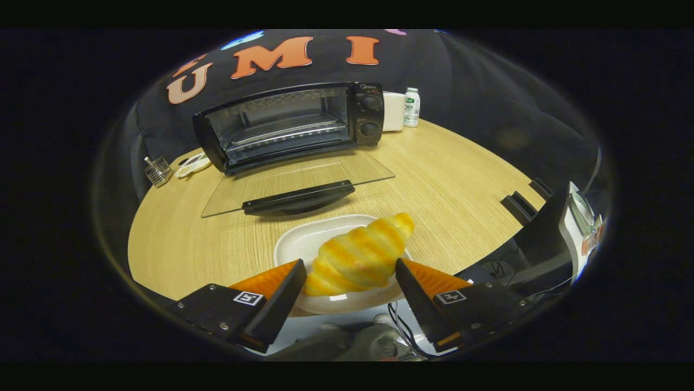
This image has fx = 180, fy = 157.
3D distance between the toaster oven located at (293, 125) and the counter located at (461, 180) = 0.408 metres
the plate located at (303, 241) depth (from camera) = 0.215 metres
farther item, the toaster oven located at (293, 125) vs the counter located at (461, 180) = The toaster oven
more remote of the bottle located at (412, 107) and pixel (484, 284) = The bottle located at (412, 107)
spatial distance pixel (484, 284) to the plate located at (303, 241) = 0.200 metres
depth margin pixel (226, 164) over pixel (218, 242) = 0.096 metres
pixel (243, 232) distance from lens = 0.230 metres
